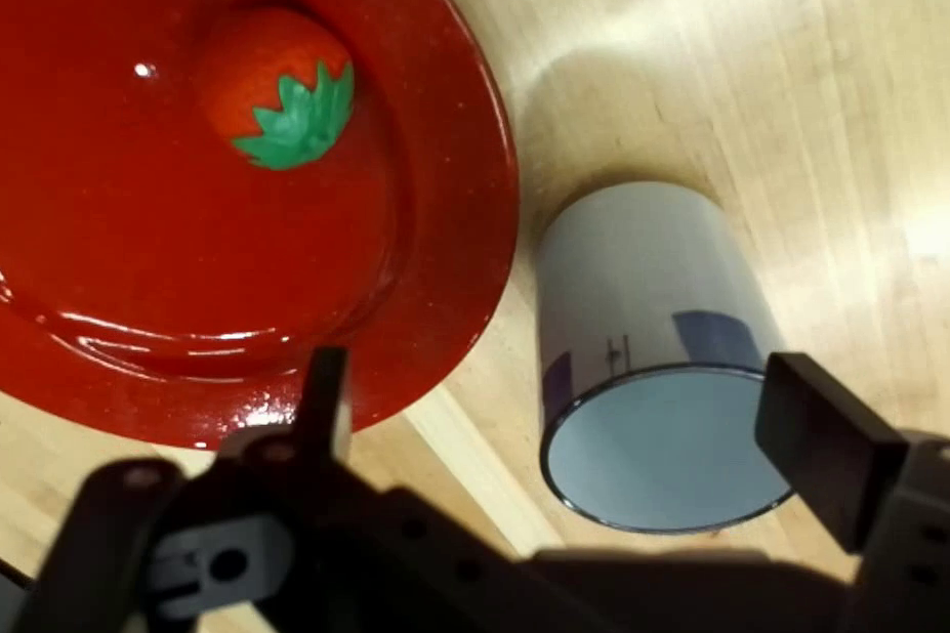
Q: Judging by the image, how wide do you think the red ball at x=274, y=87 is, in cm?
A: I'd say 4.4 centimeters.
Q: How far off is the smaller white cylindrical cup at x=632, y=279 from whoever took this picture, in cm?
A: The camera is 21.0 centimeters from the smaller white cylindrical cup at x=632, y=279.
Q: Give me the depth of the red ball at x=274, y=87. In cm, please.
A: Depth: 20.4 centimeters.
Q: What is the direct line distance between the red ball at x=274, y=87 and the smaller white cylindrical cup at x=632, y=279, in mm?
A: About 112 millimeters apart.
